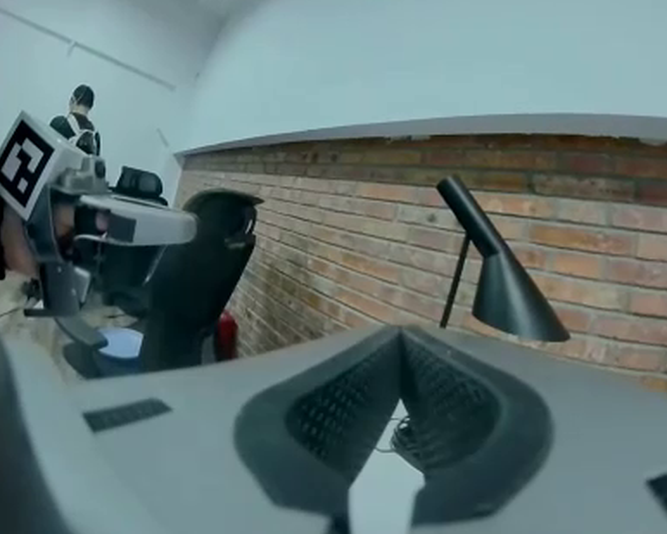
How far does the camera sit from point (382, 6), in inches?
I'd say 24.1 inches.

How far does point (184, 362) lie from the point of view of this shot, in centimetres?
I'd say 86.5 centimetres.

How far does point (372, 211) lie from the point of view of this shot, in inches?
The depth is 31.1 inches.

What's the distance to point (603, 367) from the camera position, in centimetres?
Its depth is about 36.8 centimetres.

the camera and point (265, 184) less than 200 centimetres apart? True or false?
True.

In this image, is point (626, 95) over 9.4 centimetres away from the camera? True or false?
True.

